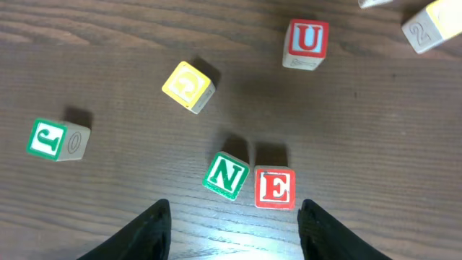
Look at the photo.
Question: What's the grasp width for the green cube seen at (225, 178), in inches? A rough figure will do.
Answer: About 1 inch

